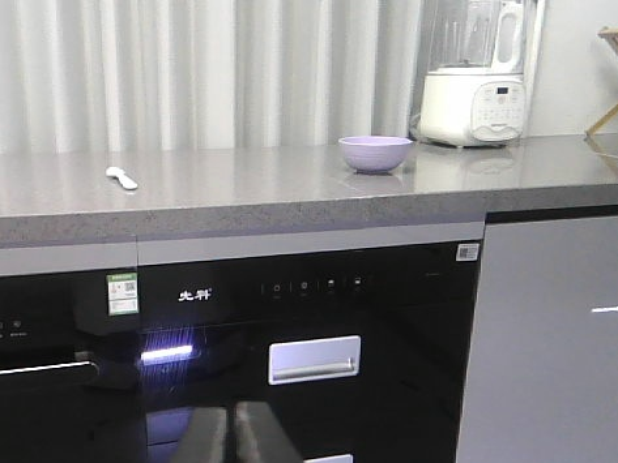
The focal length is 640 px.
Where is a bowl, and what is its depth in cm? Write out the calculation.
Position in the image: (369, 153)
Edge pixels: (341, 154), (406, 154)
Apparent size = 406 - 341 = 65 px
True size ≈ 11.9 cm
Depth = focal length * true size / apparent size = 640 * 11.9 / 65 = 117.2 cm
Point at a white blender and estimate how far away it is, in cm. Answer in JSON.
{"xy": [473, 88], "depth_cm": 144.2}
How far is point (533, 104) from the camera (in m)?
1.712
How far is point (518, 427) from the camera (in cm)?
124.3
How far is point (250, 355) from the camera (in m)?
1.043
